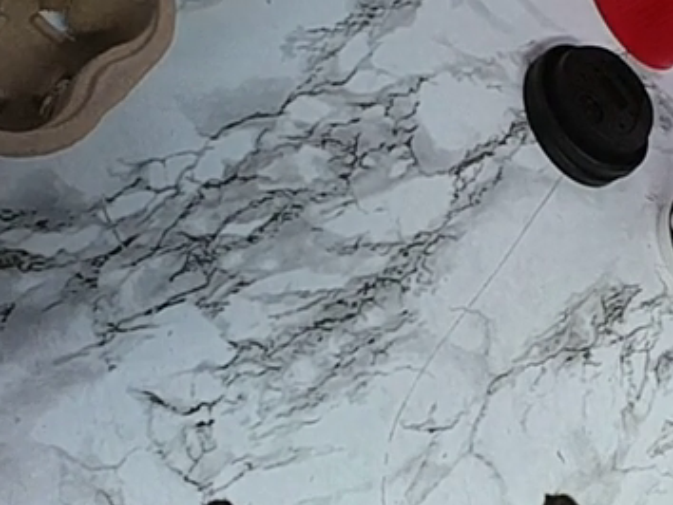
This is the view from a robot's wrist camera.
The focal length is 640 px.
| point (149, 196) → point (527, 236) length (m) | 0.193 |
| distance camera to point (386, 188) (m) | 0.297 |
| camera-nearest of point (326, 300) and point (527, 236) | point (326, 300) |
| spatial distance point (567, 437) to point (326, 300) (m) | 0.149 |
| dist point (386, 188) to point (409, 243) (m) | 0.028 |
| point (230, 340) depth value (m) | 0.250 |
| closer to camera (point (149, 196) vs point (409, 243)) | point (149, 196) |
